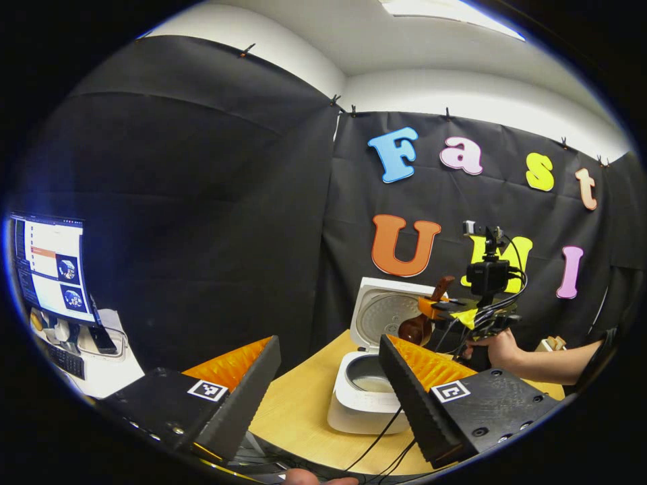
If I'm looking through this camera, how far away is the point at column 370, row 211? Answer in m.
0.986 m

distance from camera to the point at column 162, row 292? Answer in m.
0.523 m

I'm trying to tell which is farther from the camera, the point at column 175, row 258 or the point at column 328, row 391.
the point at column 175, row 258

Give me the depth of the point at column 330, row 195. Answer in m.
1.050 m

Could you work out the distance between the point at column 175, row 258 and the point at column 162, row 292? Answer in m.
0.135 m

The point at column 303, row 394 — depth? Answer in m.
0.433 m

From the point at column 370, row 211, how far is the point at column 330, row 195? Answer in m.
0.221 m

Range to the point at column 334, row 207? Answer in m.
1.037 m

